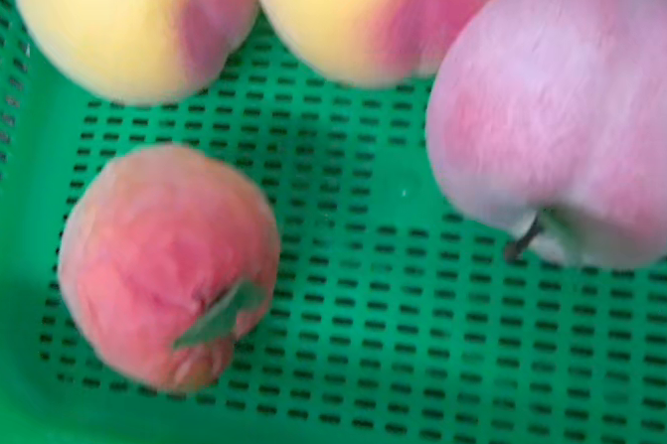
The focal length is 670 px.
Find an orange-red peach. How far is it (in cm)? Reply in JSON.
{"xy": [169, 243], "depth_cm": 18.5}
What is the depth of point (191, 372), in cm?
20.6
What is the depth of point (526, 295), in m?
0.231
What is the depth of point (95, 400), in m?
0.253
